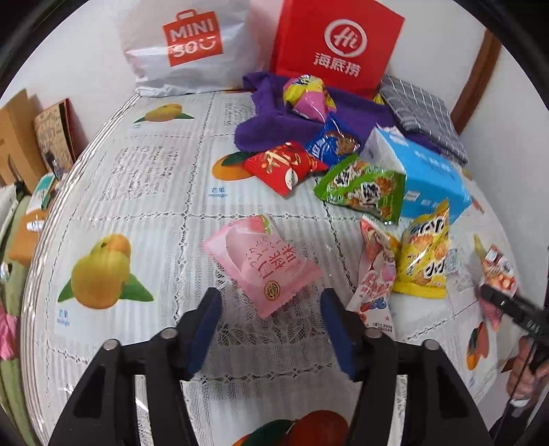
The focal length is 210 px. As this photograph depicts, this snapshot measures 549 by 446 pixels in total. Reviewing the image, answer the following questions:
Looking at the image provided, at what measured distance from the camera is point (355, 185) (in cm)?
16.8

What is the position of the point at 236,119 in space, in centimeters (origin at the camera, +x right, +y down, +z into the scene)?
(-4.5, -15.9, 24.9)

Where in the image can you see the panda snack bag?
(497,270)

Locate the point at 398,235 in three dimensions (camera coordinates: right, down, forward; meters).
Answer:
(0.132, -0.003, 0.191)

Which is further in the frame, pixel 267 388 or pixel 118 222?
pixel 118 222

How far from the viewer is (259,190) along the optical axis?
0.187m

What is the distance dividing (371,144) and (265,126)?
0.408ft

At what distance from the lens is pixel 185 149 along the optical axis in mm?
202

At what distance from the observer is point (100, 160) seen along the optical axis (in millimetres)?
176

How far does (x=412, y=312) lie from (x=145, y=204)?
0.814 feet

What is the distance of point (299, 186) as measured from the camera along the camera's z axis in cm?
19.9

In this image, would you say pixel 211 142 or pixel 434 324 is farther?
pixel 211 142

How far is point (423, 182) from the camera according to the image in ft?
0.539

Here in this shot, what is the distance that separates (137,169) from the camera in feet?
0.579

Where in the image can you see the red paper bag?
(333,45)

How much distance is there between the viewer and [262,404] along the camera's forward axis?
97 millimetres

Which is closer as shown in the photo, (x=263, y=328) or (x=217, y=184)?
(x=263, y=328)

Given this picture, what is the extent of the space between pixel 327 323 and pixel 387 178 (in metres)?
0.121

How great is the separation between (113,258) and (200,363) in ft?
0.369

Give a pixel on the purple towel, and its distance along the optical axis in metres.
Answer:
(274, 126), 0.202 metres
